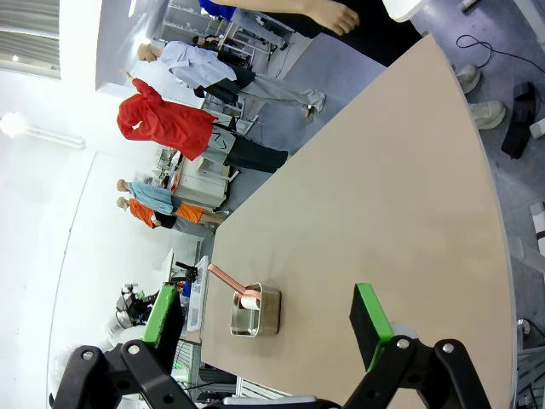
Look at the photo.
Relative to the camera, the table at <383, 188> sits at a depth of 0.48 meters.
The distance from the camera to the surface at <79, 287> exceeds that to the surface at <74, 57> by 0.65 meters.
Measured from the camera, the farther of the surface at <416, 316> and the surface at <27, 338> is the surface at <27, 338>.
